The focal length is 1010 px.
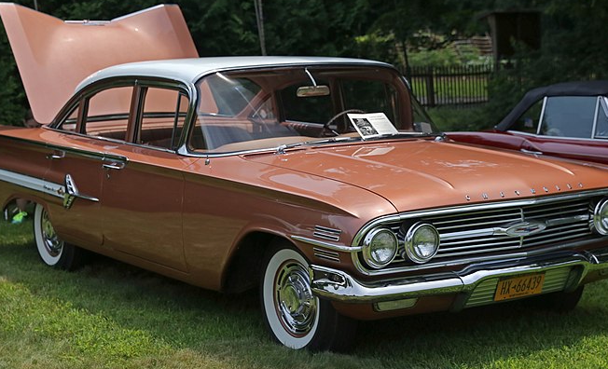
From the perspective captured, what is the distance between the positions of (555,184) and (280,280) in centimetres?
157

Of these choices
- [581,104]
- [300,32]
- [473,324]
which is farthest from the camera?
[300,32]

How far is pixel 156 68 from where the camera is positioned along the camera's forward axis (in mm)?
6767

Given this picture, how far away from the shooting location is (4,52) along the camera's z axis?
39.1 ft

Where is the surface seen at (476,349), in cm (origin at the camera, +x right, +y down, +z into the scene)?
(91, 87, 533)

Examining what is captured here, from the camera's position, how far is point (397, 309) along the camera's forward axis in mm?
4972

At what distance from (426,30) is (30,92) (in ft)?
65.8

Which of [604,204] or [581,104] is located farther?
[581,104]

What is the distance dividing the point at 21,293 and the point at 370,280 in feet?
10.1

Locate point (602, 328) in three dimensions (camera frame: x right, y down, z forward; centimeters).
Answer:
(171, 82, 577)

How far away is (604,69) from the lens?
1660 centimetres

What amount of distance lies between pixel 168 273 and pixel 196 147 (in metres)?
0.80

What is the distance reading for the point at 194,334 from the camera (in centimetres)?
579

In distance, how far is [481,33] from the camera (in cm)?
3318

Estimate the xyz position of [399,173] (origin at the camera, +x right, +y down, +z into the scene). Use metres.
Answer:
(0.50, -0.06, 5.34)

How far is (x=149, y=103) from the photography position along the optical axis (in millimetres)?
6744

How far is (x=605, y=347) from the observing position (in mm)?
5356

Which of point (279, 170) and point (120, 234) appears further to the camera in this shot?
point (120, 234)

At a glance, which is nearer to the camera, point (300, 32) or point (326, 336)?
point (326, 336)

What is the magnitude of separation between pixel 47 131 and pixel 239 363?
3.48 meters

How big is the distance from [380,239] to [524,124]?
439 cm

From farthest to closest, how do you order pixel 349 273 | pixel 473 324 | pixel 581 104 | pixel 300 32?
pixel 300 32
pixel 581 104
pixel 473 324
pixel 349 273

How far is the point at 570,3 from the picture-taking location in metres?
15.7
